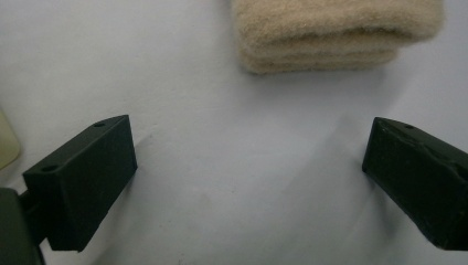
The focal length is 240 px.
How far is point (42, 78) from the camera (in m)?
0.111
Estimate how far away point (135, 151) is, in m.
0.098
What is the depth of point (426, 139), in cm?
6.5
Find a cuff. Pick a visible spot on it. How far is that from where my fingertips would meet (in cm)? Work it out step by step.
Where the fingertips would meet: at (255, 136), depth ≈ 11.2 cm
Cuff: at (337, 33), depth ≈ 9.0 cm
Forward = object depth − fingertip depth = 9.0 − 11.2 = -2.2 cm
Right of the fingertips ≈ 2.9 cm
Down from the fingertips ≈ -3.9 cm
Total distance = √(forward² + right² + down²) = √((-2.2)² + 2.9² + (-3.9)²) = 5.3 cm
